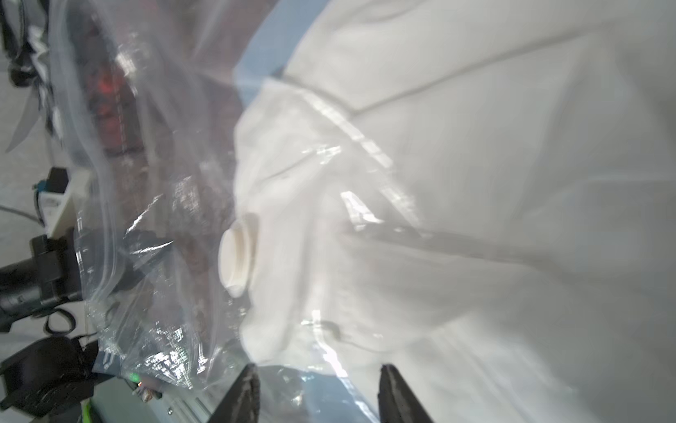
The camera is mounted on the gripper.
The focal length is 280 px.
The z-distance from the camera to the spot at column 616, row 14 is 3.6 inches.
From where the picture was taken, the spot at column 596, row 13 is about 3.6 inches away.
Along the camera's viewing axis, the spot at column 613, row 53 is 3.6 inches out.
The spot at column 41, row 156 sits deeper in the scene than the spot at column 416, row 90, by 17.5 inches.
